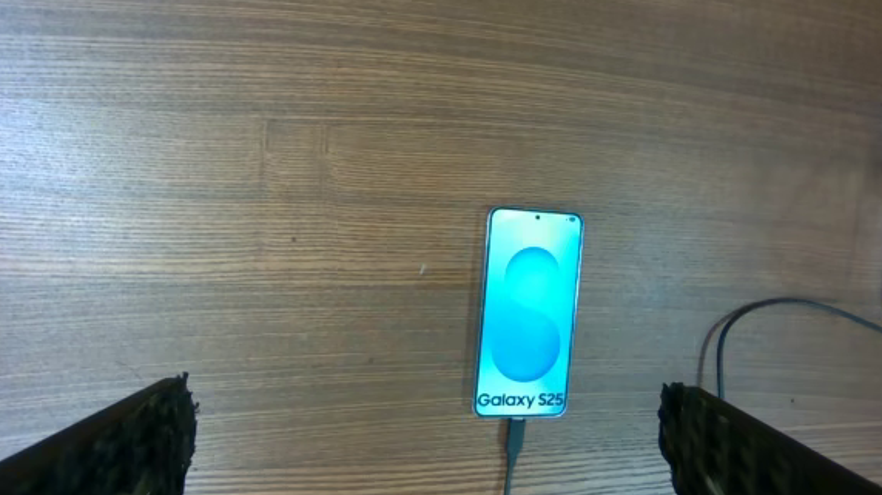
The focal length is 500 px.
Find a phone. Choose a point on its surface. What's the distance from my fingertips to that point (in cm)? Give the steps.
Where the fingertips would meet: pixel (432, 409), depth ≈ 9.5 cm
Phone: pixel (534, 245), depth ≈ 34.7 cm
Forward = object depth - fingertip depth = 34.7 - 9.5 = 25.2 cm
Right of the fingertips ≈ 6.8 cm
Down from the fingertips ≈ -2.5 cm
Total distance = sqrt(forward^2 + right^2 + down^2) = sqrt(25.2^2 + 6.8^2 + (-2.5)^2) = 26.2 cm
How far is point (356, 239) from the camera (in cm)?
32.7
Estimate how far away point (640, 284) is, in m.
0.378
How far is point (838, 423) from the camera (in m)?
0.432
